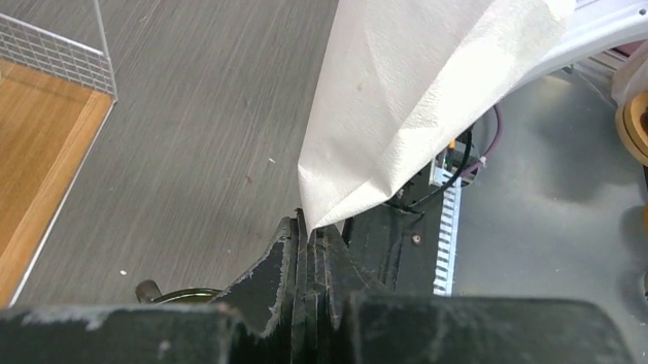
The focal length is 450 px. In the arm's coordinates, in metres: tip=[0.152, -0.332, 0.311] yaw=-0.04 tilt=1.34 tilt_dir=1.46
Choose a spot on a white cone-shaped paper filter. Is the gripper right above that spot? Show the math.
White cone-shaped paper filter: at (437, 58)
Spot straight below the gripper: (307, 227)
Error right in the image ≈ 0.018 m
Error up in the image ≈ 0.027 m
Image right, in the arm's axes = (cos(yaw), sin(yaw)) = (cos(-0.04), sin(-0.04)) = (0.999, -0.040)
Image up, in the arm's axes = (-sin(yaw), cos(yaw)) = (0.040, 0.999)
Move = error right × image right + error up × image up = 0.018 × (0.999, -0.040) + 0.027 × (0.040, 0.999) = (0.019, 0.026) m
Goal = tip + move = (0.152, -0.332) + (0.019, 0.026) = (0.171, -0.306) m
Distance to move = √(0.019² + 0.026²) = 0.032 m
Lined up (within 0.02 m)? 0.032 ≥ 0.02, so no
